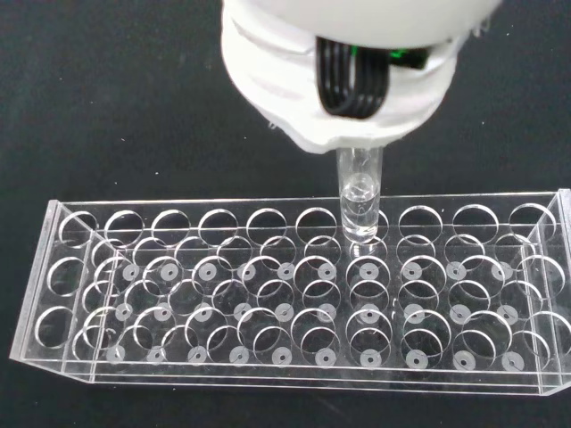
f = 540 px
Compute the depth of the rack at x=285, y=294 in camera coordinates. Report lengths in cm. around 31.1 centimetres
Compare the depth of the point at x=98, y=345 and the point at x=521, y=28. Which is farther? the point at x=521, y=28
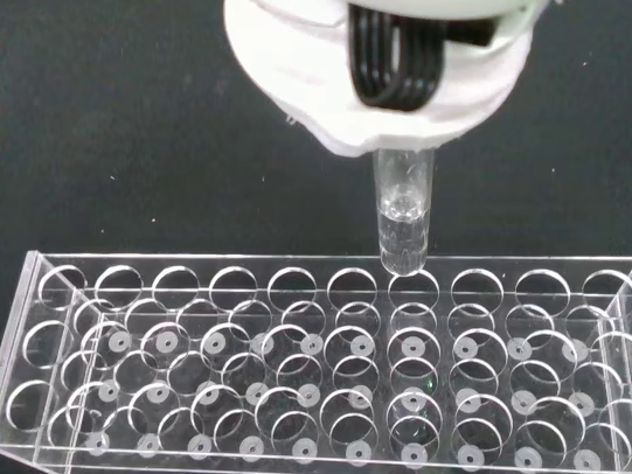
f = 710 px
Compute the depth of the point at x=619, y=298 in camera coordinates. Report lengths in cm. around 30.2 centimetres
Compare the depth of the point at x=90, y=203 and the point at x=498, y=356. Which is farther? the point at x=90, y=203
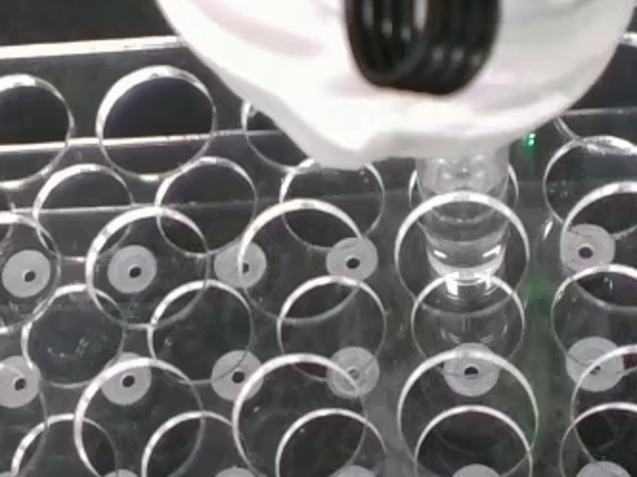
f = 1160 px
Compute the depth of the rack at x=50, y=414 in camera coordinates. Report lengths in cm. around 24.0 centimetres
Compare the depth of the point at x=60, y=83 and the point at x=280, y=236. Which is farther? the point at x=280, y=236
